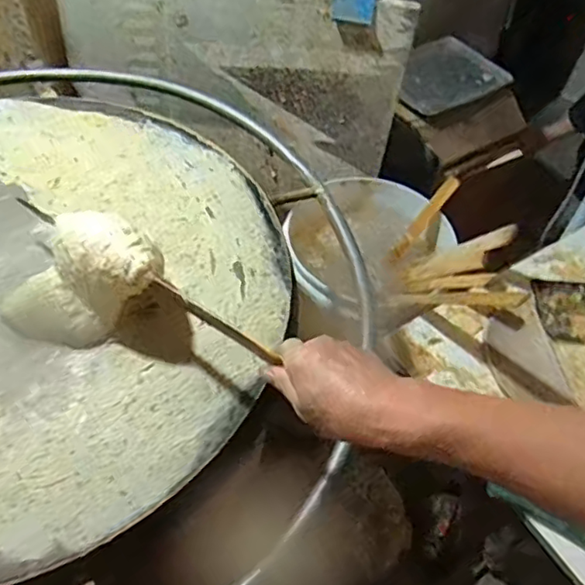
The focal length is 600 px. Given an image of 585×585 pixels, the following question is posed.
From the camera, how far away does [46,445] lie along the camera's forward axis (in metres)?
0.542

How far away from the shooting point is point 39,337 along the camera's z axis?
0.596 m

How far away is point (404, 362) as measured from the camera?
0.828 meters

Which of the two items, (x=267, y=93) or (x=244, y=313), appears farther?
(x=267, y=93)

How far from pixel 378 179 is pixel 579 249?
1.159 feet

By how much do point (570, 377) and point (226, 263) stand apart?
20.46 inches

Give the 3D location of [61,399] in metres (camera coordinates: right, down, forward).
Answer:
(-0.219, 0.101, 0.567)

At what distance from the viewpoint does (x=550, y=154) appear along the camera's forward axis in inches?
85.01

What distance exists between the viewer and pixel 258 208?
0.743 metres

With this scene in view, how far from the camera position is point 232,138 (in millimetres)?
1151

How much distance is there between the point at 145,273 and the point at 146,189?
22.9cm

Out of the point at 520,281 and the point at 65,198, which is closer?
the point at 65,198

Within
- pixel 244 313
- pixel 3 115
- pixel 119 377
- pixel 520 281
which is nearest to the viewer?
pixel 119 377

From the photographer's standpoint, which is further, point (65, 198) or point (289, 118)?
point (289, 118)

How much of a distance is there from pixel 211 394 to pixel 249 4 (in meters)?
0.686

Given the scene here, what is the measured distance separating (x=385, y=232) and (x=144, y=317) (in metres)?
0.588

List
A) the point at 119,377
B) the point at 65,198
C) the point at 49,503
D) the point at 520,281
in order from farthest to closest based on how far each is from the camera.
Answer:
1. the point at 520,281
2. the point at 65,198
3. the point at 119,377
4. the point at 49,503

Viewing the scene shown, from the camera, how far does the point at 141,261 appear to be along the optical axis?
55.2cm

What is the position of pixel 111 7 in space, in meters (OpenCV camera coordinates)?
(-0.302, -0.477, 0.979)

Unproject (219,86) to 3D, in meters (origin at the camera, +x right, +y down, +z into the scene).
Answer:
(-0.132, -0.375, 1.069)

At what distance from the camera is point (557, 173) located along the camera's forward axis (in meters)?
2.173

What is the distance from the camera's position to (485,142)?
1495 millimetres

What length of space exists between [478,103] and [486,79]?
0.220ft
